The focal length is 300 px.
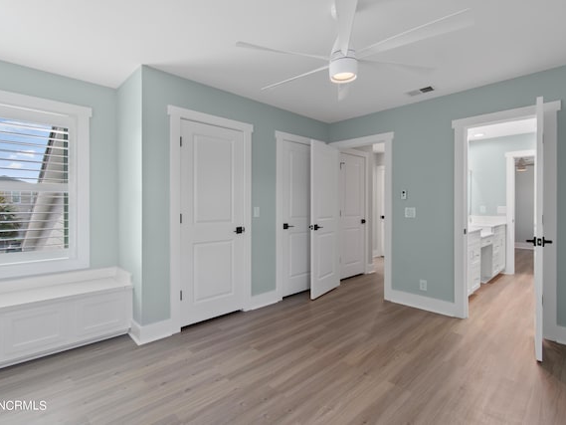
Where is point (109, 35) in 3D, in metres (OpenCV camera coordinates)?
(-1.33, -1.36, 2.29)

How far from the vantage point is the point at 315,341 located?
2.85 m

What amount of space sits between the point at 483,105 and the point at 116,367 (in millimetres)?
4330

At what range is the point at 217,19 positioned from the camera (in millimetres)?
2118

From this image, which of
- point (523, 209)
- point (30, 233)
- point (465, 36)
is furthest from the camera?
point (523, 209)

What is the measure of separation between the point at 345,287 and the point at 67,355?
3559 mm

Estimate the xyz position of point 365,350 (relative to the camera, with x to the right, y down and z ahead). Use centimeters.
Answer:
(72, 122, 269)

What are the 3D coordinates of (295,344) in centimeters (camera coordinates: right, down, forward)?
(12, 121, 278)

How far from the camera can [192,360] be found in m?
2.48

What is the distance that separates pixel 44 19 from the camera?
2.08 metres

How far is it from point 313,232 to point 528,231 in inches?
303

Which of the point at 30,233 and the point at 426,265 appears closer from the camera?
the point at 30,233

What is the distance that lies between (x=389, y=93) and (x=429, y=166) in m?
1.01

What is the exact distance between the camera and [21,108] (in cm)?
274

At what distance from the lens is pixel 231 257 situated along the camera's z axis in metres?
3.50

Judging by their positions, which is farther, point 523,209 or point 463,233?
point 523,209

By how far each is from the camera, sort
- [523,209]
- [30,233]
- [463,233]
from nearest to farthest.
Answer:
1. [30,233]
2. [463,233]
3. [523,209]

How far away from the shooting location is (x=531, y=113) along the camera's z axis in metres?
3.03

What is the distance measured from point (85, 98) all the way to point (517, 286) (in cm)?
625

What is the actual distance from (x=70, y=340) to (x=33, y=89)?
7.67 ft

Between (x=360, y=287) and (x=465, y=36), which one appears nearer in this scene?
(x=465, y=36)

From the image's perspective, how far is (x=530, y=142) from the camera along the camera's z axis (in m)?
5.31

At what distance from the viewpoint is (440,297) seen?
11.9 ft
